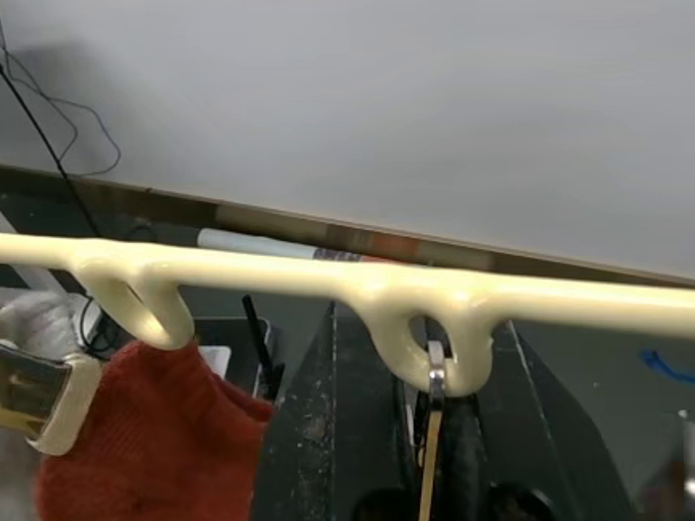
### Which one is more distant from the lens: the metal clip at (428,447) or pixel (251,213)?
Pixel (251,213)

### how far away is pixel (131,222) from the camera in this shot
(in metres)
Approximately 1.375 metres

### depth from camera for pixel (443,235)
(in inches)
Approximately 41.5 inches

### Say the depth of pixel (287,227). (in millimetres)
Approximately 1196 millimetres

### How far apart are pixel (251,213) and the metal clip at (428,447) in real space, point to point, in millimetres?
Approximately 1155 millimetres

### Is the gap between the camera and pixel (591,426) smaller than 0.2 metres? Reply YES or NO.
YES

